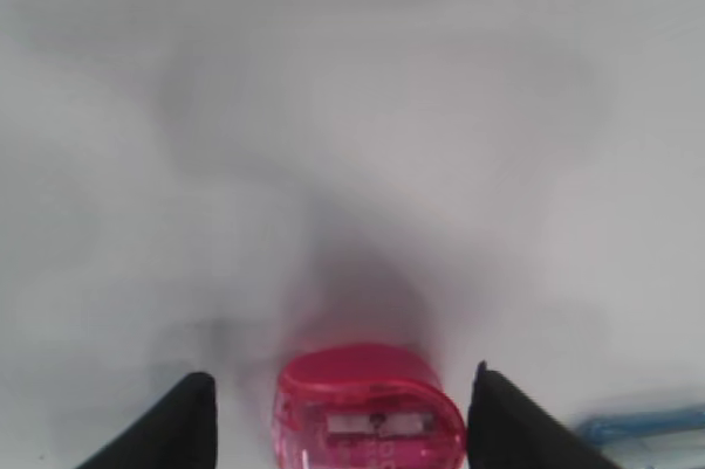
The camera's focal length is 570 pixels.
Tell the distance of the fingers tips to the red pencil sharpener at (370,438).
My estimate: 0.7 cm.
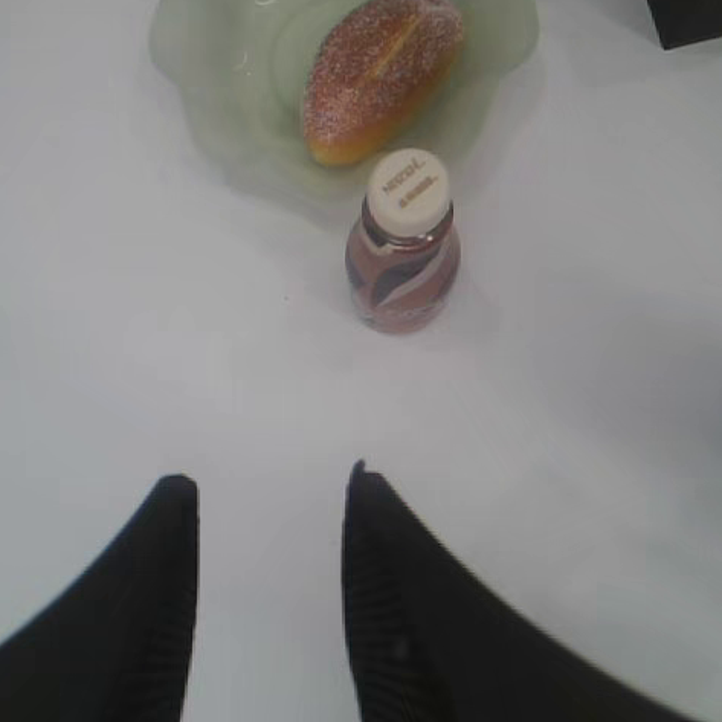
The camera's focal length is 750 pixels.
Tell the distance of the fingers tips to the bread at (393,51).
My estimate: 34.8 cm.
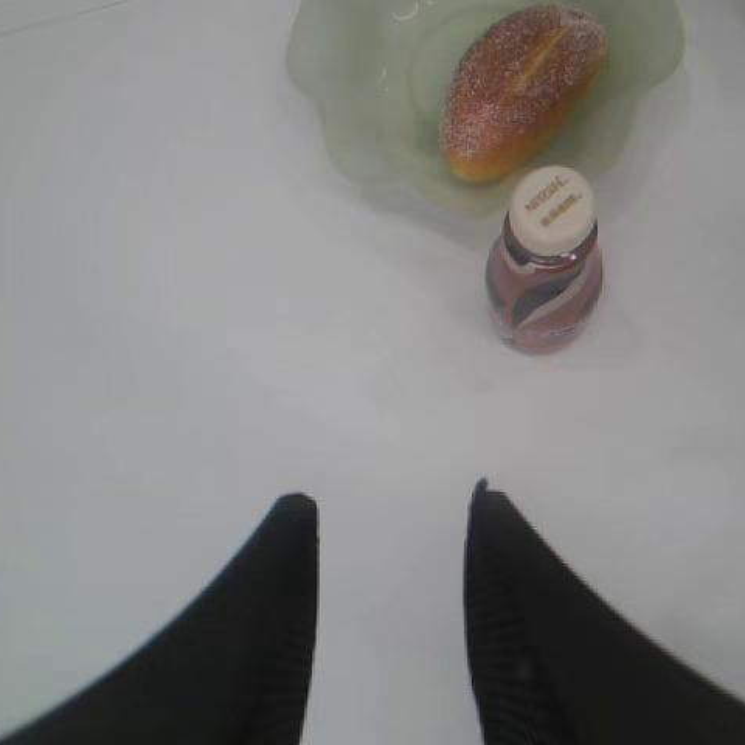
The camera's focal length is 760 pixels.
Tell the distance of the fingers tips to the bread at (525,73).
My estimate: 34.5 cm.
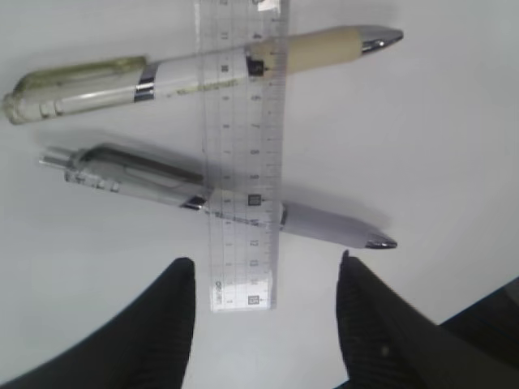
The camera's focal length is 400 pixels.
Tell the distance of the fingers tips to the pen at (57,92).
My estimate: 9.3 cm.
